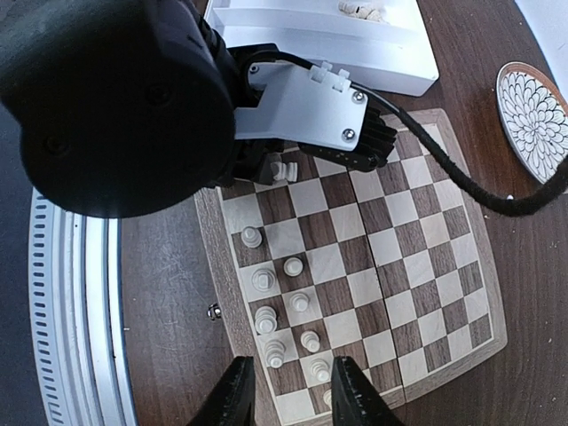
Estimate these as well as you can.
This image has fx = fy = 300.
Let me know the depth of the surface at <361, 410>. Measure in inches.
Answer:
~2.4 in.
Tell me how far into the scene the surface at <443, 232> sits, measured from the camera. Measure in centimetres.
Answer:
~27.6 cm.
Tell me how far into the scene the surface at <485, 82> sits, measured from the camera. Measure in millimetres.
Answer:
~351 mm.
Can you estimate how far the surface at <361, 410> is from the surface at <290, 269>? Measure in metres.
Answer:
~0.191 m.
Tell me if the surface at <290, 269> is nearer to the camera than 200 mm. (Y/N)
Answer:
N.
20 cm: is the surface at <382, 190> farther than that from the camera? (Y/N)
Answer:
Y.
